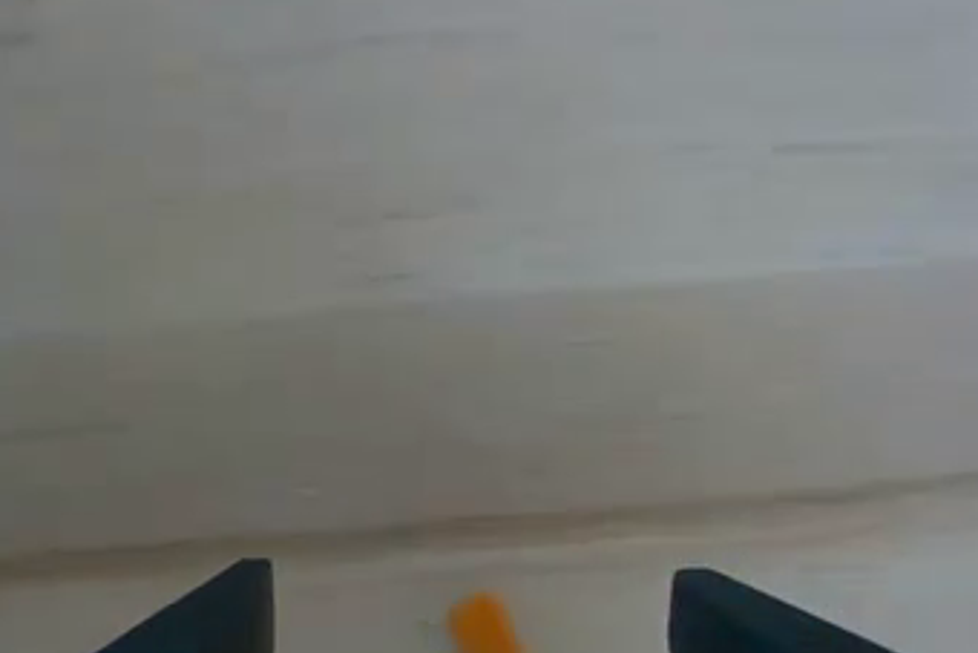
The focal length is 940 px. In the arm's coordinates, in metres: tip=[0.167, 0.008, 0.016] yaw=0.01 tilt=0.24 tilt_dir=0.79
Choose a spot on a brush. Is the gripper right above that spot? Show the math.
Brush: pixel (481, 619)
Spot straight below the gripper: (439, 552)
Error right in the picture ~ 0.006 m
Error up in the picture ~ -0.010 m
Picture right, in the arm's axes = (cos(yaw), sin(yaw)) = (cos(0.01), sin(0.01)) = (1.000, 0.010)
Picture up, in the arm's axes = (-sin(yaw), cos(yaw)) = (-0.010, 1.000)
Move = error right * picture right + error up * picture up = 0.006 * (1.000, 0.010) + (-0.010) * (-0.010, 1.000) = (0.006, -0.010) m
Goal = tip + move = (0.167, 0.008) + (0.006, -0.010) = (0.173, -0.002) m
Length of the move = sqrt(0.006**2 + (-0.010)**2) = 0.012 m
Lined up (within 0.02 m)? 0.012 < 0.02, so yes
